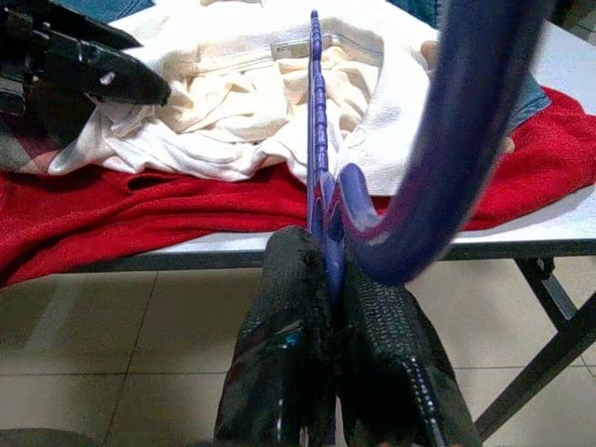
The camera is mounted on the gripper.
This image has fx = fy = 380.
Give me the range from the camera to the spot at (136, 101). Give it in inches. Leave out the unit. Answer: 8.8
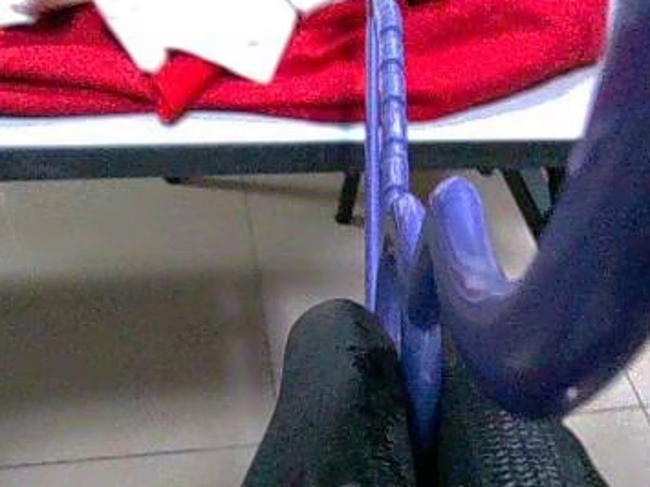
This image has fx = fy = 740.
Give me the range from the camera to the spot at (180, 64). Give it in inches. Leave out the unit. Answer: 10.8
